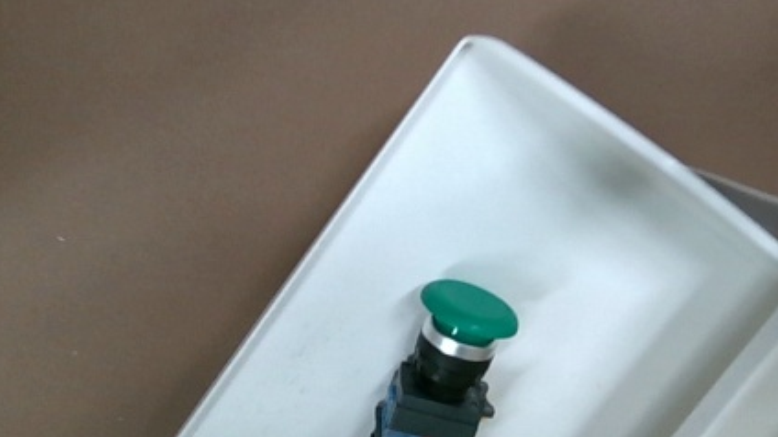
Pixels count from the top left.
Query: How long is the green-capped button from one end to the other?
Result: ~3.6 cm
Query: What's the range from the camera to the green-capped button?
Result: ~25.1 cm
